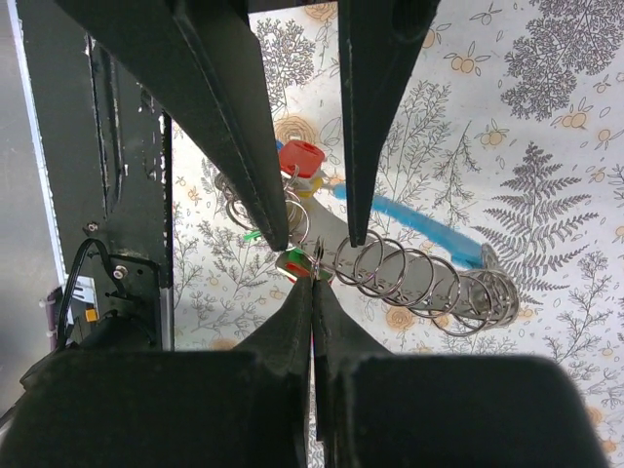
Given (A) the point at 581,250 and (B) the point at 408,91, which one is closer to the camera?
(B) the point at 408,91

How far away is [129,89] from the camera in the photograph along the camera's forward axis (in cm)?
32.3

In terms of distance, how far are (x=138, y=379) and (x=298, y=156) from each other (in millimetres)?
177

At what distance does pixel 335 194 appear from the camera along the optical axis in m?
0.341

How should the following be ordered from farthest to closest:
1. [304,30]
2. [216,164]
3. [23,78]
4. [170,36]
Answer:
[23,78] > [304,30] > [216,164] > [170,36]

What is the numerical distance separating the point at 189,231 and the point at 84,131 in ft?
0.423

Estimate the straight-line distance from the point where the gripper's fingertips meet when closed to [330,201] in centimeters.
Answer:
20.2

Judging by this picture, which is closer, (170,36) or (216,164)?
(170,36)

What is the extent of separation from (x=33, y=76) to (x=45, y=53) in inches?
1.00

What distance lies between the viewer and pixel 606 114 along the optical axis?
28.5 centimetres

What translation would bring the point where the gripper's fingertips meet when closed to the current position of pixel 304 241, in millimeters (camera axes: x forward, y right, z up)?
(8, -4, 17)

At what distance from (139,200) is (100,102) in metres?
0.092

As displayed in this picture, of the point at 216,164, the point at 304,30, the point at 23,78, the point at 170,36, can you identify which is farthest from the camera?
the point at 23,78

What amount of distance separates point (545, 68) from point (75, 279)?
1.542 feet

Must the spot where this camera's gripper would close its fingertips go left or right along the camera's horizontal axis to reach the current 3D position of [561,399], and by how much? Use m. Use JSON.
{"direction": "right", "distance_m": 0.021}

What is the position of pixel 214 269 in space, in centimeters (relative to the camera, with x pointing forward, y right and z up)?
(39.5, -10.4, -3.2)

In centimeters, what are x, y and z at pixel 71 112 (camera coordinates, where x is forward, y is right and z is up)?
(33.6, -21.7, 11.2)

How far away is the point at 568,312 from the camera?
363 mm

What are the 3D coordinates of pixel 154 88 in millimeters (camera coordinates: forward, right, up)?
(79, -34, 31)

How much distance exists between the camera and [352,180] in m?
0.105

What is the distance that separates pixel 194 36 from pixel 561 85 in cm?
30.3

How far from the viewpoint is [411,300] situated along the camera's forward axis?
13.9 centimetres

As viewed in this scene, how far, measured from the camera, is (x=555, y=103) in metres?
0.286

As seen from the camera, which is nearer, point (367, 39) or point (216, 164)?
point (367, 39)

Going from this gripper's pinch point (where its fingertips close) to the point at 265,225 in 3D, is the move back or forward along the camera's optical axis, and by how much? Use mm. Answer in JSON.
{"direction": "back", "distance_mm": 29}

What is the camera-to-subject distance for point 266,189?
0.112m

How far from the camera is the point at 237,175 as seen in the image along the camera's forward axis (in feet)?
0.338
